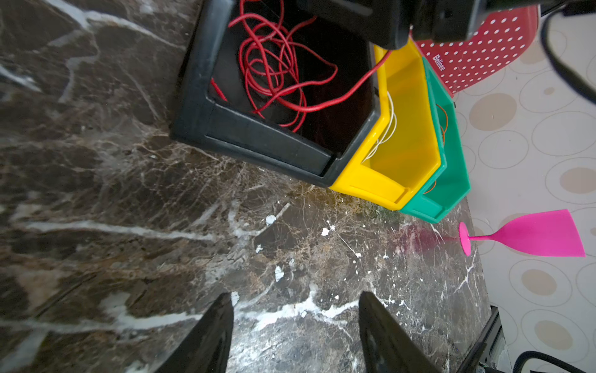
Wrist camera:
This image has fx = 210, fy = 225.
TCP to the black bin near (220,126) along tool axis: 0.053 metres
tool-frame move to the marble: left by 0.084 metres; up by 0.019 metres; forward by 0.031 metres
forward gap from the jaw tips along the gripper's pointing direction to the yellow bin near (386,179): 0.125 metres
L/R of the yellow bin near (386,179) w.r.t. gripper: right
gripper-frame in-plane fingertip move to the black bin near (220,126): left by 0.041 metres; up by 0.064 metres
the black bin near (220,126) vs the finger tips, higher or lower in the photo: higher
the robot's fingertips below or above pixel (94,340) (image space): above
